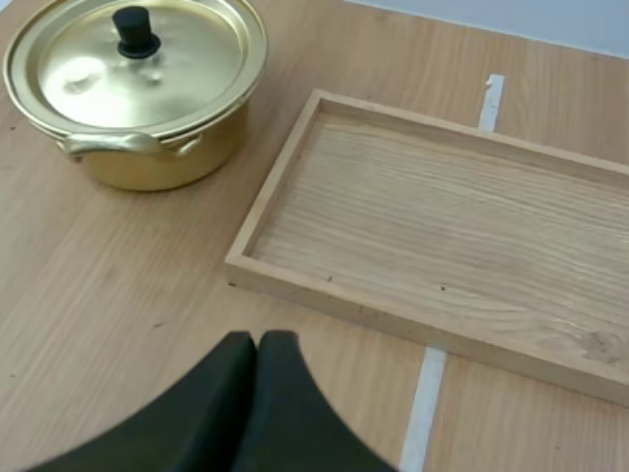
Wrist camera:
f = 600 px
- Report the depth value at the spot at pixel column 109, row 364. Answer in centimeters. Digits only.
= 35.0
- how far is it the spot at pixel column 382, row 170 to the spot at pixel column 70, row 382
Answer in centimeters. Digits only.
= 23.6
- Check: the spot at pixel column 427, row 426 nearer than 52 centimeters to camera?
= Yes
